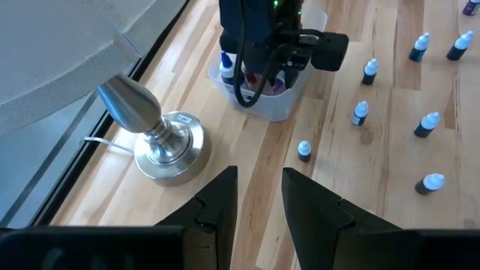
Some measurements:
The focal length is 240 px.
How far is the blue-capped bottle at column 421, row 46 from the fingertips along the camera's axes (x right, y down, z forward)? Express x, y, z in cm as the signed offset from the fingertips to it. (28.5, -17.0, 28.6)
